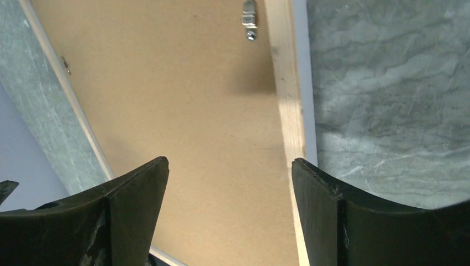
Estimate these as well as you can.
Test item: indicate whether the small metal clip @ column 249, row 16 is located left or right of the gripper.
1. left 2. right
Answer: 2
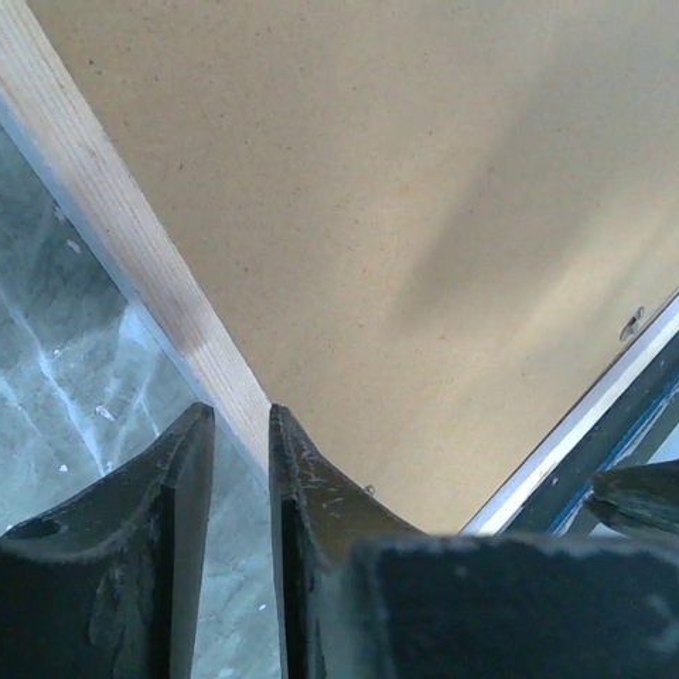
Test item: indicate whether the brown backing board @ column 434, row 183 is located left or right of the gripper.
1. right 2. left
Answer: 1
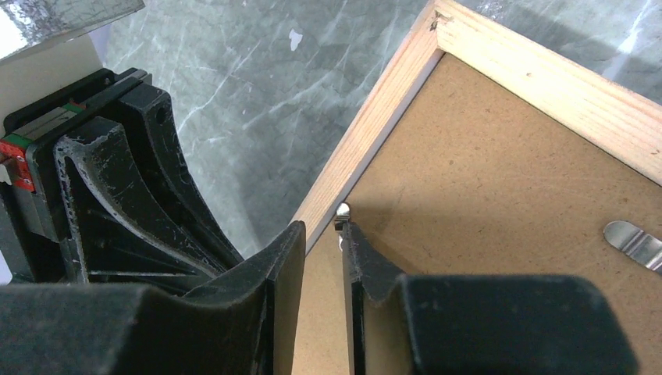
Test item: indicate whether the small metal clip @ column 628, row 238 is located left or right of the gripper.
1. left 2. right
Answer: 2
